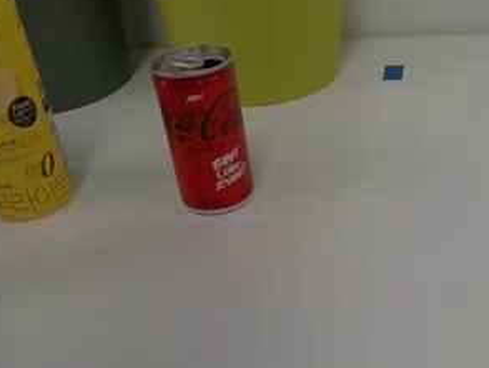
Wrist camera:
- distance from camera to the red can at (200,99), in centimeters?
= 40.3
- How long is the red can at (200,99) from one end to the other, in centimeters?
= 11.2
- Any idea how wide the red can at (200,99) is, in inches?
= 1.9
